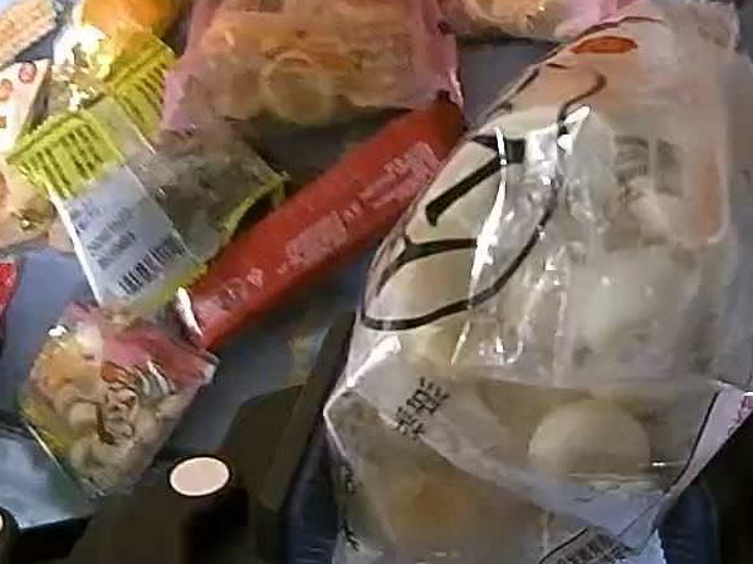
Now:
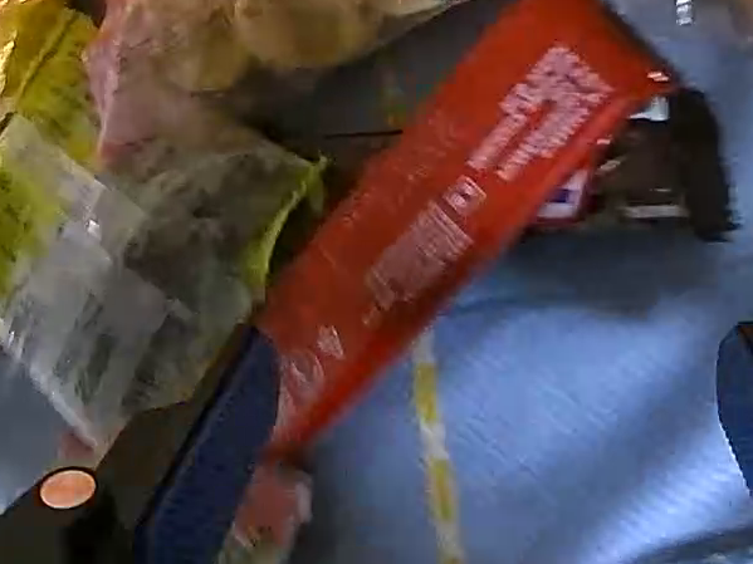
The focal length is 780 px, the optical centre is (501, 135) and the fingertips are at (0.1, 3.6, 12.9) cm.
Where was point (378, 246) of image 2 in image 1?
[298, 229]
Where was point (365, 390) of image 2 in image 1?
[267, 312]
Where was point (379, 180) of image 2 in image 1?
[309, 193]
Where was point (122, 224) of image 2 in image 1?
[158, 176]
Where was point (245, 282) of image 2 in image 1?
[219, 232]
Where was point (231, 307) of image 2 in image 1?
[208, 244]
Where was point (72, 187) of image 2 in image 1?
[134, 147]
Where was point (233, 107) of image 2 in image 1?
[243, 130]
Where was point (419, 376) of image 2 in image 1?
[305, 322]
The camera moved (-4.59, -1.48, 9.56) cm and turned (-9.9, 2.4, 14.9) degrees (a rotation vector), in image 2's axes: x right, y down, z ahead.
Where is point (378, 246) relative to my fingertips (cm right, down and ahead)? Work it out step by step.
In image 1: (298, 229)
Lens distortion: small
With the camera's turn undone = (298, 229) rotated by (9.9, -2.4, -14.9) degrees = (279, 149)
Shift in x = 279 - 378 = -99 px
Pixels from centre = 279 - 501 = -222 px
Depth = (focal length · move right - pixels from centre · move ahead) / shift = (780 · (-4.59) - (-222) · 9.56) / (-99) = (-3580.2 - (-2122.32)) / (-99) = -1457.88 / (-99) = 14.7 cm
Right of the camera = (x - centre x) · depth / focal length = (378 - 501) · 14.7 / 780 = -2.3 cm
Down from the camera = (y - centre y) · depth / focal length = (246 - 135) · 14.7 / 780 = 2.1 cm
Offset = (right, down, depth) - fingertips = (-2.3, 2.1, 14.7) - (0.1, 3.6, 12.9) = (-2.4, -1.5, 1.8) cm
If I closed now, would that point be between the fingertips? no
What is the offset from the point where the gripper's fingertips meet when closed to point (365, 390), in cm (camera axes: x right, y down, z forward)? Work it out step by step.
In image 1: (267, 312)
Lens distortion: small
With the camera's turn undone = (267, 312) rotated by (9.9, -2.4, -14.9) degrees = (274, 234)
Shift in y = 234 - 390 = -156 px
Pixels from centre = 234 - 135 = 99 px
Depth = (focal length · move down - pixels from centre · move ahead) / shift = (780 · (-1.48) - 99 · 9.56) / (-156) = (-1154.4 - 946.44) / (-156) = -2100.84 / (-156) = 13.5 cm
Right of the camera ≈ -2.5 cm
Down from the camera ≈ 4.6 cm
Offset = (right, down, depth) - fingertips = (-2.5, 4.6, 13.5) - (0.1, 3.6, 12.9) = (-2.6, 1.0, 0.6) cm
If I closed now, would that point be between the fingertips? maybe
